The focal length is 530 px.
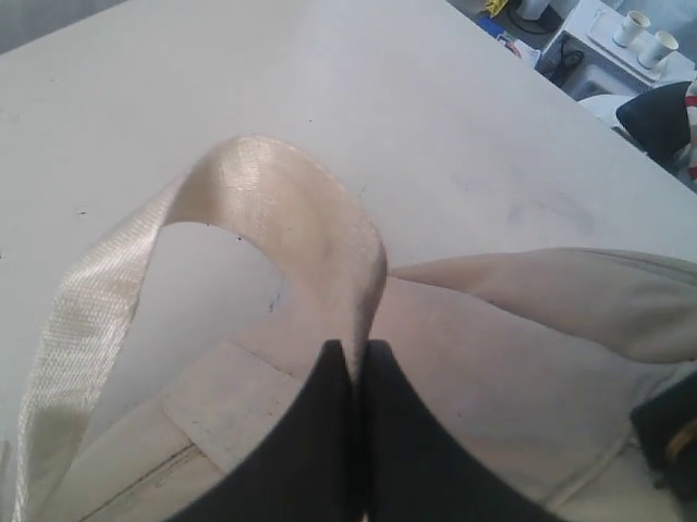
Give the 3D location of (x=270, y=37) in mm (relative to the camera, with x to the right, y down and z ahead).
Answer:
(-72, -190, 514)

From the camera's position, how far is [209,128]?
0.428 m

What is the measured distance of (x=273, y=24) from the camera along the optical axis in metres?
0.526

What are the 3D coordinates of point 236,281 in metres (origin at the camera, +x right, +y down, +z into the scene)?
(-0.074, 0.030, 0.360)

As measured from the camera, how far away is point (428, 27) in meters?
0.599

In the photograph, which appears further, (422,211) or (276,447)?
(422,211)

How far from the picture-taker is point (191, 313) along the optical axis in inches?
13.35

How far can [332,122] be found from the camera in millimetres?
472

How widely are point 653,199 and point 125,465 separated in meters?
0.517

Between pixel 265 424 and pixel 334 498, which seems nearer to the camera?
pixel 334 498

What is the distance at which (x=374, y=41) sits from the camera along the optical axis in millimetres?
556

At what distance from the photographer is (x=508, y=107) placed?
55.7cm

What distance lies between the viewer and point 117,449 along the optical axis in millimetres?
268

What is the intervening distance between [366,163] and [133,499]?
299mm

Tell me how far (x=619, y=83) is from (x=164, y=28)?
118.1 centimetres

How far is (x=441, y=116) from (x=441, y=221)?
0.419 ft

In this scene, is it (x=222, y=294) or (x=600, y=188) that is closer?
(x=222, y=294)
